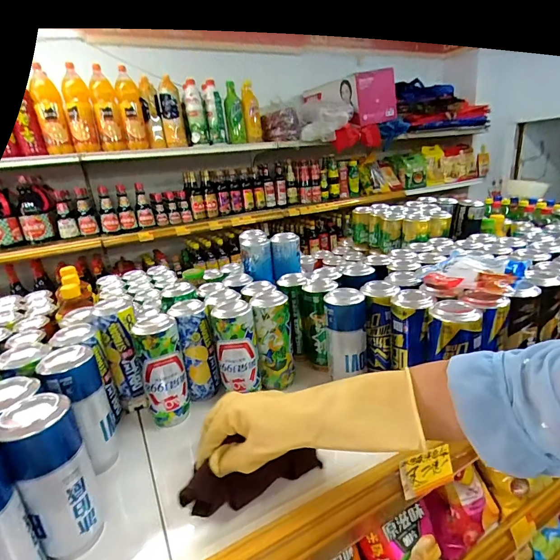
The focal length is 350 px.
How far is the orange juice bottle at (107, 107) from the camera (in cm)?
153.0
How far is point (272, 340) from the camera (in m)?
0.564
